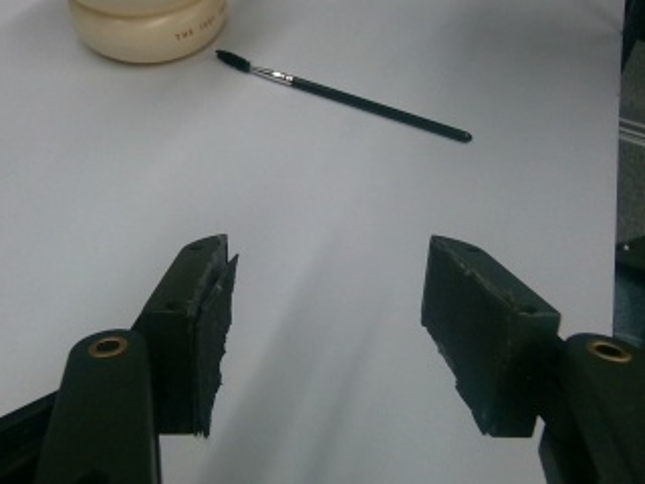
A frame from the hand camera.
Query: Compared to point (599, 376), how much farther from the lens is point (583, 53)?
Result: 255 millimetres
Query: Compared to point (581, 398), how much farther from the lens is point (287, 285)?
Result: 137 millimetres
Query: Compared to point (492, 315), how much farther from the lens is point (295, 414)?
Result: 92 millimetres
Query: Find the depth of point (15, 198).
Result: 212 millimetres
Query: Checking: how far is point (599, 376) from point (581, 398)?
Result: 4 millimetres
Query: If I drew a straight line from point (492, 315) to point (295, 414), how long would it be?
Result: 114 millimetres
